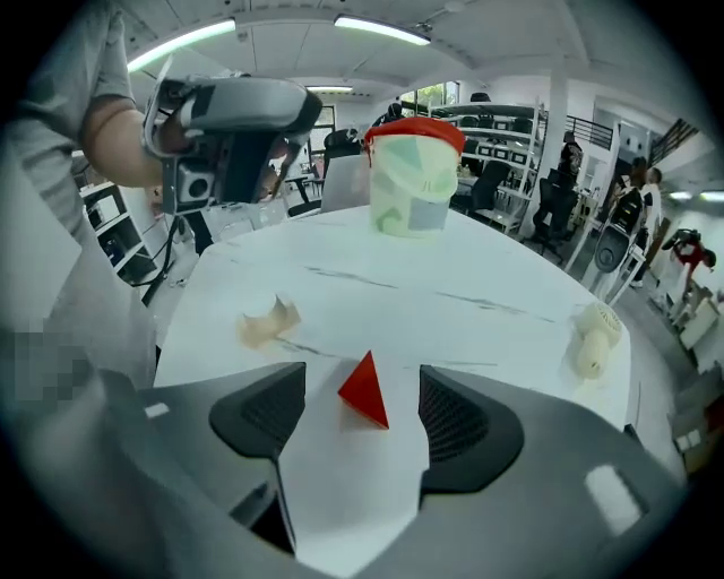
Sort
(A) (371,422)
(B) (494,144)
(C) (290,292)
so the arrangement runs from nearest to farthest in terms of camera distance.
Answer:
(A) (371,422), (C) (290,292), (B) (494,144)

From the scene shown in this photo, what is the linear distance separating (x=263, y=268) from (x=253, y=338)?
14.2cm

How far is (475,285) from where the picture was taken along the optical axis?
0.22 metres

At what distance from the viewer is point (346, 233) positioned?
1.169 ft

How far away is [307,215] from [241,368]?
1.04m

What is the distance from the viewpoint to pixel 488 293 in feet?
0.69

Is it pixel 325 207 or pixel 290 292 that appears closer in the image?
pixel 290 292

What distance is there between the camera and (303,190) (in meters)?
1.62

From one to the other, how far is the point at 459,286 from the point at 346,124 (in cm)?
659.7

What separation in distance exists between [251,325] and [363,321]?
136 mm

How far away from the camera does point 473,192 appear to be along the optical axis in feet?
5.08

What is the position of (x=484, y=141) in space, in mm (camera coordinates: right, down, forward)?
(1930, -2198, 1876)

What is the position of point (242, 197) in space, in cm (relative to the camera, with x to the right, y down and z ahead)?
(-10.3, -7.3, 12.2)

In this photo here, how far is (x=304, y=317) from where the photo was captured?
0.19 meters

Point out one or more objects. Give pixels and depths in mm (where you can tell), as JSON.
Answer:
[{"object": "beige arched block", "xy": [268, 322], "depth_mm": 184}, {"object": "red-rimmed pale container", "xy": [413, 182], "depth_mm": 264}, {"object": "white marbled desk", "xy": [453, 284], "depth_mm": 228}, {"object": "small red triangular toy block", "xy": [364, 390]}]

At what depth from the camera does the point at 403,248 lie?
305 mm

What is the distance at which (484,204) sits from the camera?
1660mm

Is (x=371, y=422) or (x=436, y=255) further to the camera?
(x=436, y=255)
